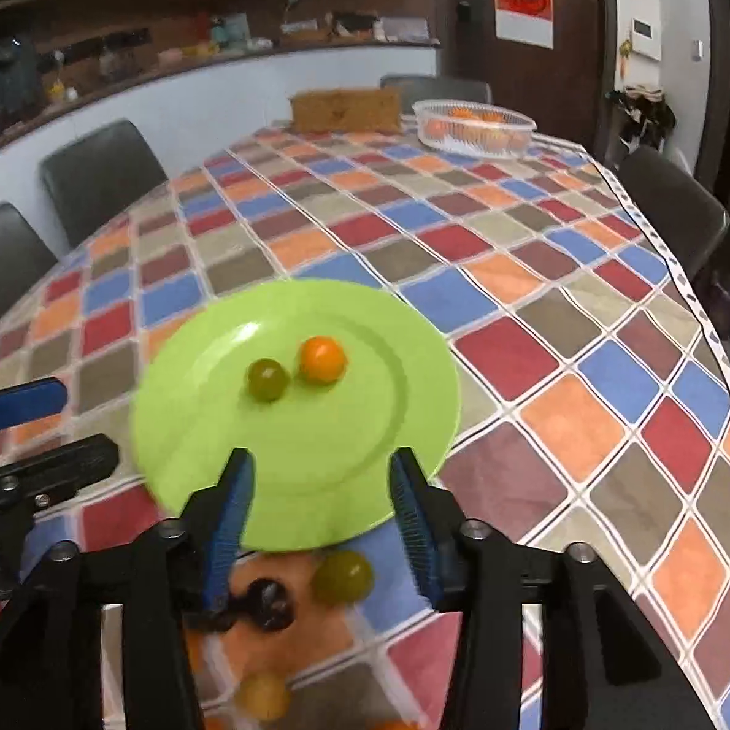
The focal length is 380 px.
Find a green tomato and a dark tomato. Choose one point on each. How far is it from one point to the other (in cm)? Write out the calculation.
Green tomato: pixel (266, 380), depth: about 24.2 cm
Dark tomato: pixel (268, 602), depth: about 14.9 cm
Gap in the image plane: about 10.1 cm
Depth gap = 24.2 - 14.9 = 9.3 cm
Total distance = sqrt(gap in the image plane^2 + depth gap^2) = sqrt(10.1^2 + 9.3^2) = 13.7 cm
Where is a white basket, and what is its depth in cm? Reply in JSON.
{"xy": [475, 126], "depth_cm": 53.0}
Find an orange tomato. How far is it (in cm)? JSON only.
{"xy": [322, 359], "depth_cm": 24.6}
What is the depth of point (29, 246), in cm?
65.4
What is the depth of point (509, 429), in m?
0.223
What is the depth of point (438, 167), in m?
0.559
